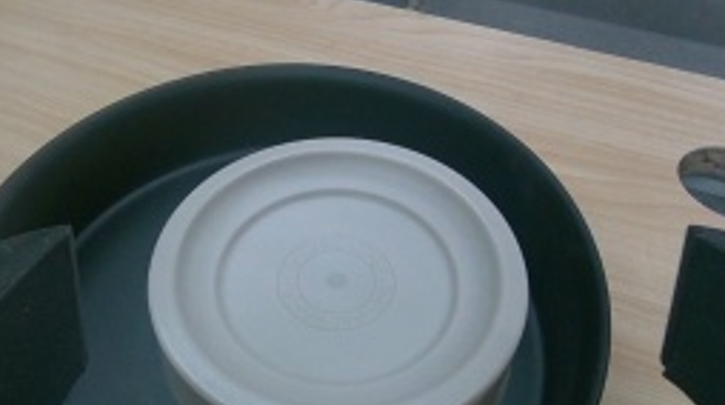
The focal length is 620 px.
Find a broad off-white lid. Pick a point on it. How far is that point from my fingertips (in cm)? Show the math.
Where the fingertips would meet: at (367, 241), depth ≈ 11.2 cm
Broad off-white lid: at (338, 289), depth ≈ 13.3 cm
Forward = object depth - fingertip depth = 13.3 - 11.2 = 2.1 cm
Right of the fingertips ≈ -0.5 cm
Down from the fingertips ≈ 1.2 cm
Straight-line distance = sqrt(forward^2 + right^2 + down^2) = sqrt(2.1^2 + (-0.5)^2 + 1.2^2) = 2.5 cm
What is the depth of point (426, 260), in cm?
13.7
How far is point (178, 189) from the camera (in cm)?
26.9
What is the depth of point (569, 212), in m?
0.20
